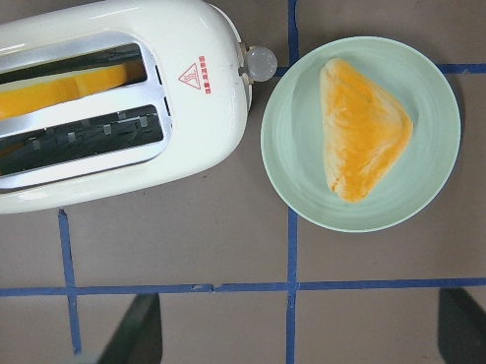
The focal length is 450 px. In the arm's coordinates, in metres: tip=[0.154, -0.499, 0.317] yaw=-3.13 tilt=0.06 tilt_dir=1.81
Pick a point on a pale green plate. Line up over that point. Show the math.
Pale green plate: pixel (428, 145)
Going straight down, the gripper lands at: (271, 149)
Gap right in the image ≈ 0.160 m
Gap up in the image ≈ -0.001 m
Image right, in the arm's axes = (cos(yaw), sin(yaw)) = (cos(-3.13), sin(-3.13)) = (-1.000, -0.012)
Image up, in the arm's axes = (-sin(yaw), cos(yaw)) = (0.012, -1.000)
Move = gap right · image right + gap up · image up = 0.160 · (-1.000, -0.012) + (-0.001) · (0.012, -1.000) = (-0.160, -0.001) m
Goal = tip + move = (0.154, -0.499) + (-0.160, -0.001) = (-0.006, -0.500) m
Length of the move = √((-0.160)² + (-0.001)²) = 0.160 m
Lined up to begin with (within 0.02 m)? 0.160 ≥ 0.02, so no
